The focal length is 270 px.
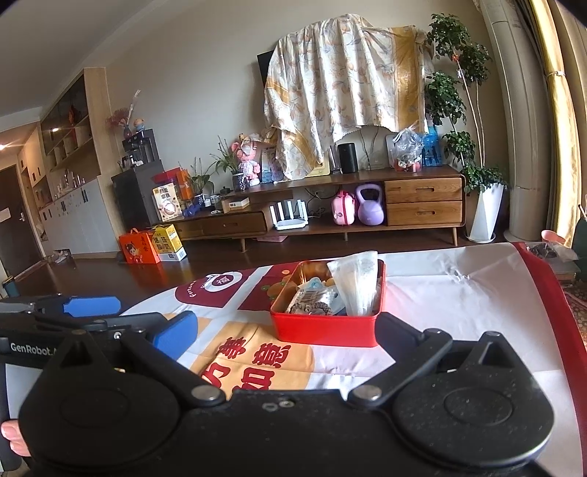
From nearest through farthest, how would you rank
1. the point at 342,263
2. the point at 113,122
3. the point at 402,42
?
the point at 342,263, the point at 402,42, the point at 113,122

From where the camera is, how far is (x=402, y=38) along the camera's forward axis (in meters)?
1.288

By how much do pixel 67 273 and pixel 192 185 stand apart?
2.276 meters

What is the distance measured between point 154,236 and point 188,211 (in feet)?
1.243

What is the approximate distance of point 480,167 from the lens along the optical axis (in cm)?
133.3

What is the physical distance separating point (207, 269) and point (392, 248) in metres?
1.338

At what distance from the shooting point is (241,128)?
2.027 m

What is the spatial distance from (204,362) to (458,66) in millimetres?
1873

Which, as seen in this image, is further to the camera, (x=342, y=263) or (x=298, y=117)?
(x=298, y=117)

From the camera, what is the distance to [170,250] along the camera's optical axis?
2224 millimetres

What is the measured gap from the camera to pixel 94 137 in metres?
2.230

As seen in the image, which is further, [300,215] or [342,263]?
[300,215]

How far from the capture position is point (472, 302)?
0.414 meters

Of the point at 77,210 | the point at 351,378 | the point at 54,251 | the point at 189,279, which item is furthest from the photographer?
the point at 54,251

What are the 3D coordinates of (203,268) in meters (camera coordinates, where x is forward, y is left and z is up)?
(2.037, 0.652, -0.141)

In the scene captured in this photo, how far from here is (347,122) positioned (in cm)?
166.0

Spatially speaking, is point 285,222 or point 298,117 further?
point 285,222

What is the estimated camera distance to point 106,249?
9.196 ft

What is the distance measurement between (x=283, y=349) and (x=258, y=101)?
1.966 metres

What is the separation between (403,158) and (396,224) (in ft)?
1.391

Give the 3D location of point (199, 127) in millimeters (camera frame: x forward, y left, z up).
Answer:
(2142, 778, 1071)

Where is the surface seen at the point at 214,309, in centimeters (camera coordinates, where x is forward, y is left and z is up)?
(58.7, 16.5, -13.3)

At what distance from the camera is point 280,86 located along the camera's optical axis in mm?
1669
